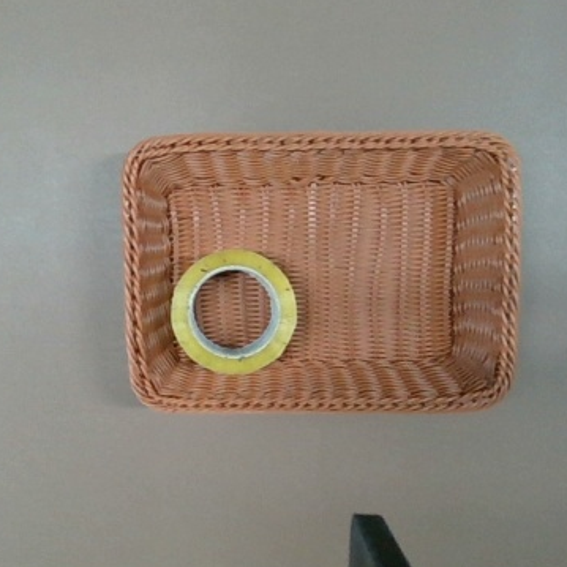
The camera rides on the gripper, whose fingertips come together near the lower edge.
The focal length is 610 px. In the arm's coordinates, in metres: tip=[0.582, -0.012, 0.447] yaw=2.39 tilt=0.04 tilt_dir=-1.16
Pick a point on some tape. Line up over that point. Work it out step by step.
Tape: pixel (234, 360)
Where the gripper would land: (215, 351)
Error right in the image ≈ 0.018 m
Error up in the image ≈ -0.009 m
Image right, in the arm's axes = (cos(yaw), sin(yaw)) = (cos(2.39), sin(2.39)) = (-0.731, 0.683)
Image up, in the arm's axes = (-sin(yaw), cos(yaw)) = (-0.683, -0.731)
Move = error right × image right + error up × image up = 0.018 × (-0.731, 0.683) + (-0.009) × (-0.683, -0.731) = (-0.007, 0.019) m
Goal = tip + move = (0.582, -0.012) + (-0.007, 0.019) = (0.575, 0.007) m
Distance to move = √((-0.007)² + 0.019²) = 0.02025 m
Already lined up (within 0.02 m)? 0.02025 ≥ 0.02, so no
